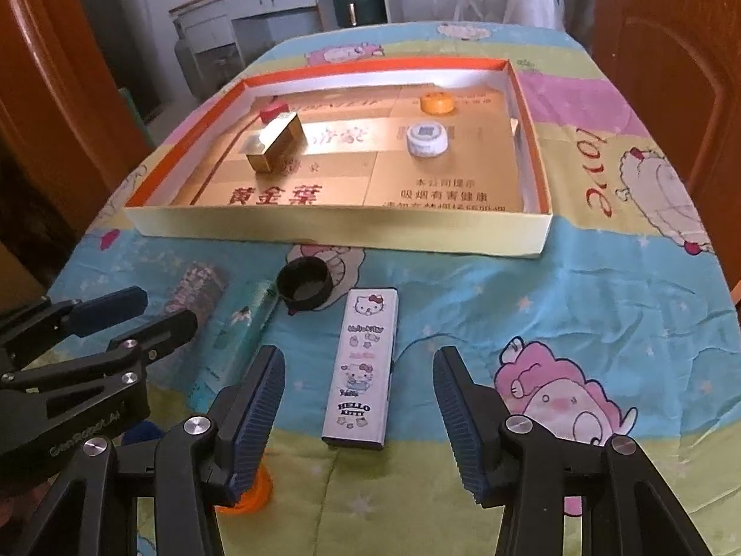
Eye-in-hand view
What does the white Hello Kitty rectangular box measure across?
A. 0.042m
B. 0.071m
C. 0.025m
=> C
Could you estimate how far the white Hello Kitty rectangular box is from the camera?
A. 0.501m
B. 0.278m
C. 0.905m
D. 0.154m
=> D
